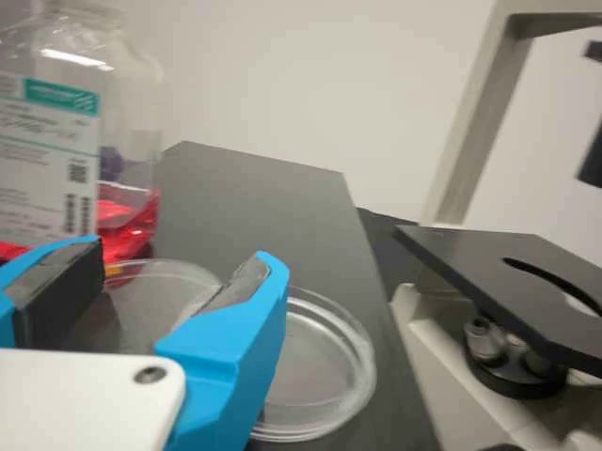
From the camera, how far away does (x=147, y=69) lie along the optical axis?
23.1 centimetres

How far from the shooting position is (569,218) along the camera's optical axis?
33.61 inches

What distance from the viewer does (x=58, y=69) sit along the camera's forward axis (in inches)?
7.69

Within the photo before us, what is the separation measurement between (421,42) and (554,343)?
72.5 centimetres

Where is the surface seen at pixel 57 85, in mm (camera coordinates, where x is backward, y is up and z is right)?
(-195, 65, -114)

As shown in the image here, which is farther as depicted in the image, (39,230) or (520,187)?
(520,187)

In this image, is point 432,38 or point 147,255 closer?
point 147,255

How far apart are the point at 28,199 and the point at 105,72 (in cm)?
7.7

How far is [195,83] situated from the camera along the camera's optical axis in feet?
2.716

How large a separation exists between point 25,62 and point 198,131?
0.683 meters

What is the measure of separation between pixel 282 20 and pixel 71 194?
0.696m

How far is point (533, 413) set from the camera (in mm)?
292

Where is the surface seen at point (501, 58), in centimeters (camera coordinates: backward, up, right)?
(-36.8, 14.8, 17.8)

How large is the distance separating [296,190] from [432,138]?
49.3 cm

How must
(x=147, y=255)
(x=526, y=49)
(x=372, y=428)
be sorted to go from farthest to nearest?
(x=526, y=49) > (x=147, y=255) > (x=372, y=428)

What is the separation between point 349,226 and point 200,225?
0.487 feet

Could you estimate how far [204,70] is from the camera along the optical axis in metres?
0.821

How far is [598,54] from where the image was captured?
0.783ft

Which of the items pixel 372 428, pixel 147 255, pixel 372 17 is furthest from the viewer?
pixel 372 17

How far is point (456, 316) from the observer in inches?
15.27

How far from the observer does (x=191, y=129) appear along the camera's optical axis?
0.859 m

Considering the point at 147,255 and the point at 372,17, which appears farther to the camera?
the point at 372,17

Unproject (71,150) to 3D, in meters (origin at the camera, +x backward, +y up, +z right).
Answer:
(-0.205, 0.037, -0.114)
